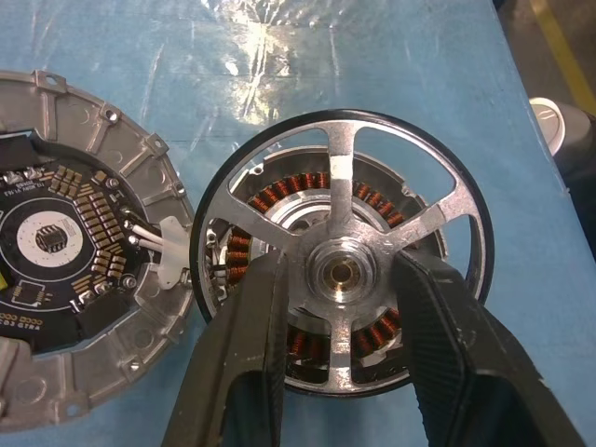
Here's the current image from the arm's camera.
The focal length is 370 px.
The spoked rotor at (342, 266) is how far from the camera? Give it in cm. 10.2
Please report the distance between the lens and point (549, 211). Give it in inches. 7.9
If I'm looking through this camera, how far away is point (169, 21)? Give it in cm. 22.6
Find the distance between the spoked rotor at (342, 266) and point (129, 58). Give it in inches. 7.6
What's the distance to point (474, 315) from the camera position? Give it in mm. 70
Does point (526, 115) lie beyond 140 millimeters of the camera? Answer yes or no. Yes
